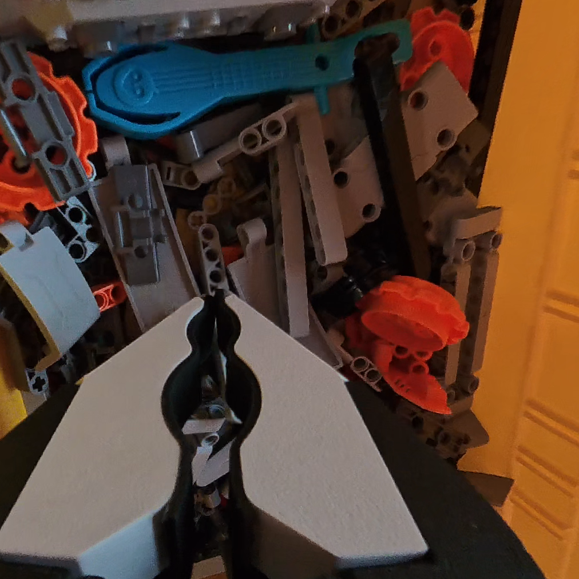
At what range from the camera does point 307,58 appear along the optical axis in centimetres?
15.3

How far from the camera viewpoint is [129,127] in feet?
0.44

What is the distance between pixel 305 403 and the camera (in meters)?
0.09

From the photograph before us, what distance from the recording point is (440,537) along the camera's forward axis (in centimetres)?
6.7

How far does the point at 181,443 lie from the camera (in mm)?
77

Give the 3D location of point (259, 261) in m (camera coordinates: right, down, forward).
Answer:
(-0.012, -0.009, 0.167)

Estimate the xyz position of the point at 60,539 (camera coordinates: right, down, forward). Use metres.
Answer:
(-0.033, 0.036, 0.058)

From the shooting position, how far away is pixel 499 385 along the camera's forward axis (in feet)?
0.68

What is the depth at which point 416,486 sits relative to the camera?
0.246ft

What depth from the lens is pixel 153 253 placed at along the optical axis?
15.2cm

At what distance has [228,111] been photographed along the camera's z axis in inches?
5.95
